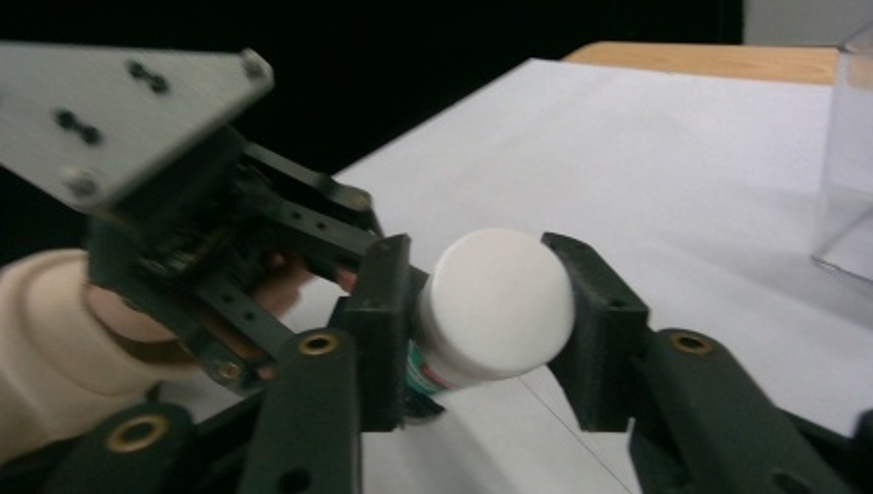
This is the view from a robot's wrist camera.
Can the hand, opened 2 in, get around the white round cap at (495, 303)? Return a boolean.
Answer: True
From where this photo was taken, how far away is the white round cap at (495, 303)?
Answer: 0.083 m.
